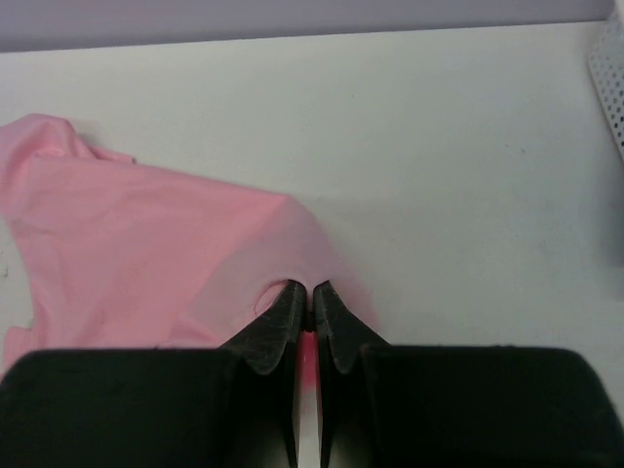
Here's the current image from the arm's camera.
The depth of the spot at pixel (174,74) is 456 millimeters.
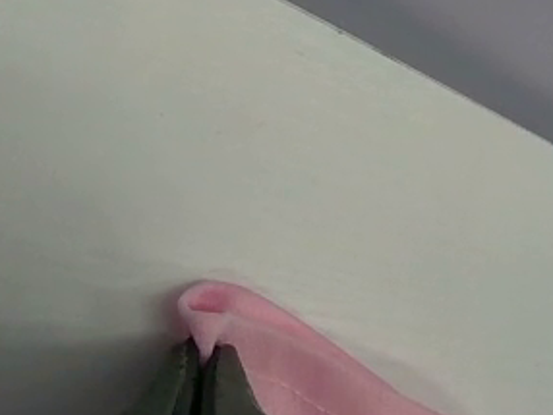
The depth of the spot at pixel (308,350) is 167 millimeters.
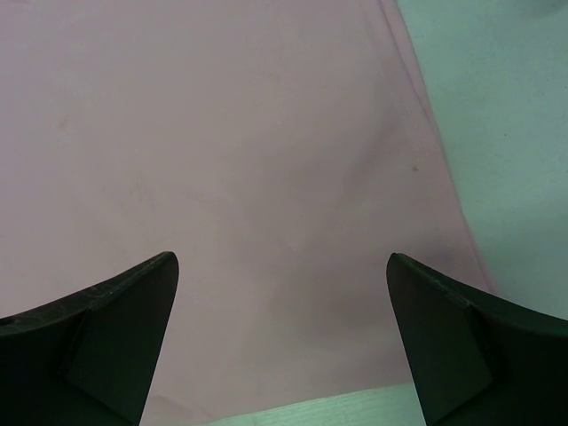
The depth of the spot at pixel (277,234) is 257 millimeters.
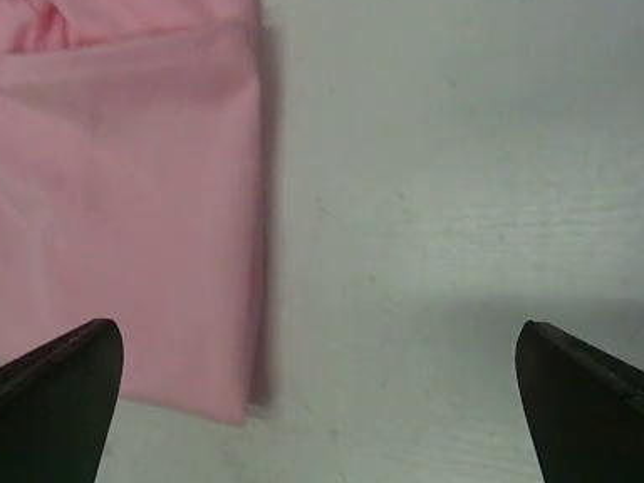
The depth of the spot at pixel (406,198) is 254 millimeters.
